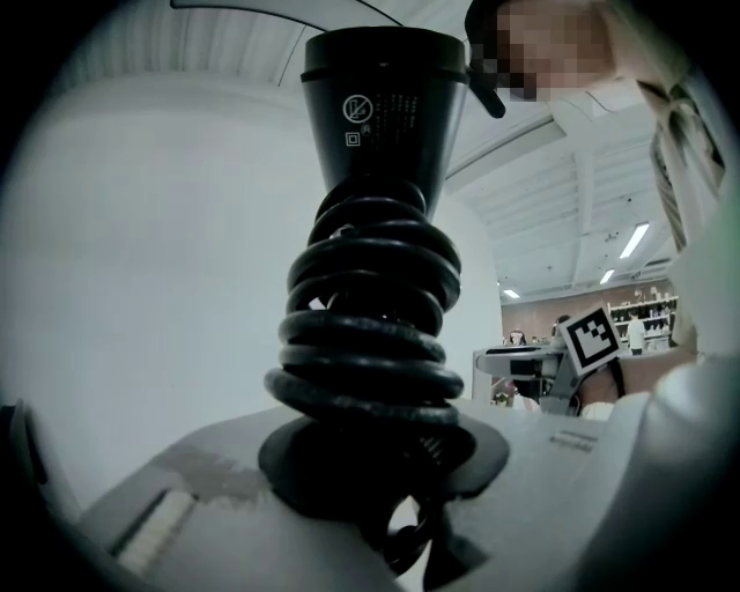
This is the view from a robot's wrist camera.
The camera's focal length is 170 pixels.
- Does the camera see pixel (454, 348) from a shorter distance than pixel (473, 322)? Return a boolean.
= true
- Please determine how far apart pixel (458, 352) and pixel (473, 322) are. In cm, please. Number only.
= 34.9
- Give the depth of pixel (285, 179) relative to the camera. In cm, please. Number only.
= 57.7
- Please tell me whether pixel (275, 155) or pixel (458, 352) is farther from the camera.
= pixel (458, 352)
- Tell me how far into the scene pixel (476, 224) sits, measured from the camera. In cm, please. Number only.
= 173.7
- Estimate depth: pixel (238, 357). In cm, please. Number only.
= 42.6
- What's the distance between pixel (275, 155) and pixel (285, 179) (cm)? Number only.
= 14.3
